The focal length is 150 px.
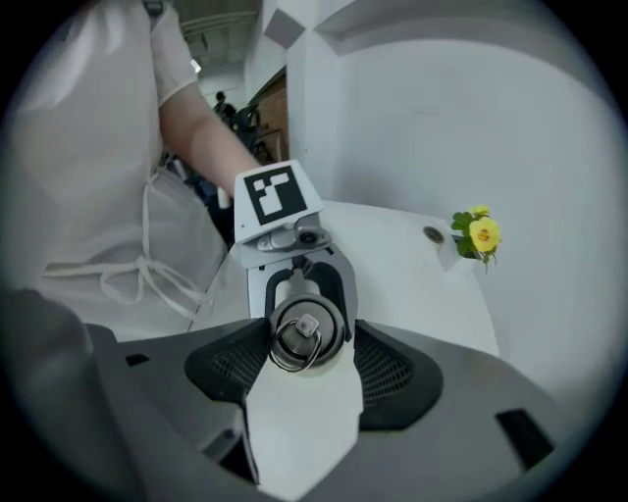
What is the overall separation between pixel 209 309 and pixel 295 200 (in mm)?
256

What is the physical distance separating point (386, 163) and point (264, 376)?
2.812 ft

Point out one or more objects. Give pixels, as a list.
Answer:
- yellow flower (480,232)
- wire ring (293,346)

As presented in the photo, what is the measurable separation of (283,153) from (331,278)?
281.8cm

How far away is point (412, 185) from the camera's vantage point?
1.755 feet

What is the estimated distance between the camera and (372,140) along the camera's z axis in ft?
2.061

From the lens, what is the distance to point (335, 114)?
775 mm

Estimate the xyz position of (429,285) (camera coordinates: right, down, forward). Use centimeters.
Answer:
(23.7, 7.4, 25.3)

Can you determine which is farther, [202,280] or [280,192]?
[202,280]

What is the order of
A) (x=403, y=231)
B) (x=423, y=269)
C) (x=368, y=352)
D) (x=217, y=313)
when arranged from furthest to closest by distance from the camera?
(x=403, y=231), (x=423, y=269), (x=217, y=313), (x=368, y=352)

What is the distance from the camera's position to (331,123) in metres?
0.817

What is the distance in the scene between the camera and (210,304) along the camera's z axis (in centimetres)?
24.1

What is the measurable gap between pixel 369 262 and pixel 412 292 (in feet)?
0.343

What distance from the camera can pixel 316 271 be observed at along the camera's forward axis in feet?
0.598

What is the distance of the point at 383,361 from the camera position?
0.054m

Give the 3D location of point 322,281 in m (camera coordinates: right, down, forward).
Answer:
(0.013, 0.044, 0.198)

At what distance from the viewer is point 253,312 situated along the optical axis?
0.138 metres

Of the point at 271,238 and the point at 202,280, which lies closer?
the point at 271,238
